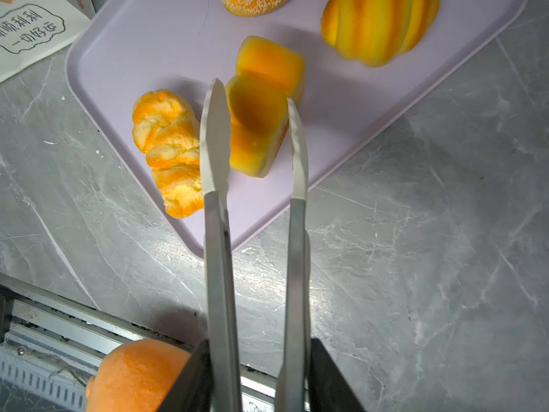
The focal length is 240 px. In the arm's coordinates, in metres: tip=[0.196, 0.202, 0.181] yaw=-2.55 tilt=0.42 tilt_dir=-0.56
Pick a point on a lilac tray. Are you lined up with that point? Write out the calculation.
Lilac tray: at (149, 44)
Where the gripper would land: (256, 350)
Gap right in the image ≈ -0.142 m
Gap up in the image ≈ 0.200 m
Image right, in the arm's axes = (cos(yaw), sin(yaw)) = (cos(-2.55), sin(-2.55)) = (-0.830, -0.558)
Image up, in the arm's axes = (-sin(yaw), cos(yaw)) = (0.558, -0.830)
Move = gap right * image right + gap up * image up = -0.142 * (-0.830, -0.558) + 0.200 * (0.558, -0.830) = (0.229, -0.087) m
Goal = tip + move = (0.196, 0.202) + (0.229, -0.087) = (0.425, 0.115) m
Length of the move = sqrt(0.229^2 + (-0.087)^2) = 0.245 m
Lined up (within 0.02 m)? 0.245 >= 0.02, so no
